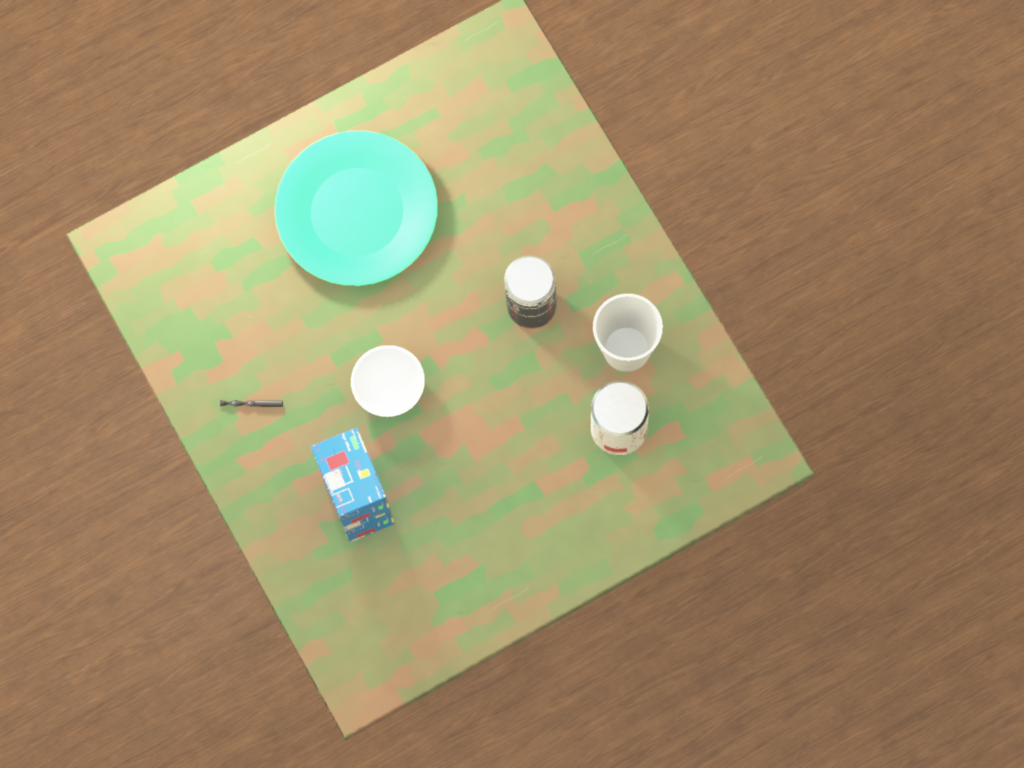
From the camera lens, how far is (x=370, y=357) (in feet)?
12.555

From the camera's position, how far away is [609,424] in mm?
3706

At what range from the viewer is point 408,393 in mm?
3832

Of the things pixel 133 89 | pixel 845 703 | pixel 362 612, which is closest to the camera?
pixel 362 612

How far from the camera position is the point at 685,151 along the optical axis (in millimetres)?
4876

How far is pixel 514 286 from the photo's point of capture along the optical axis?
374.4 centimetres

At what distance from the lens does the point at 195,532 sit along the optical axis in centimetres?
472.9

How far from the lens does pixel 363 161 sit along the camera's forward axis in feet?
12.845

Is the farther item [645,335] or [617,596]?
[617,596]

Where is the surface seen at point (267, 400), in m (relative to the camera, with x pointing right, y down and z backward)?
(-0.323, 0.022, -3.834)

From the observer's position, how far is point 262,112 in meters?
4.914

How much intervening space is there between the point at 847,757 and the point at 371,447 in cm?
118.1

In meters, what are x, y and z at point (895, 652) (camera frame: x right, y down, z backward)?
(0.614, 0.430, -4.648)

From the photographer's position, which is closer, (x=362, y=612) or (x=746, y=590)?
(x=362, y=612)

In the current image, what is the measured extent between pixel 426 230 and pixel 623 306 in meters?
0.294

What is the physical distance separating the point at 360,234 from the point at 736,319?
107.7 cm

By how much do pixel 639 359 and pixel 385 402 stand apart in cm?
34.7

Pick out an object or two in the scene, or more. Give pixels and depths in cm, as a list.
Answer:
- cup [627, 331]: 384.7 cm
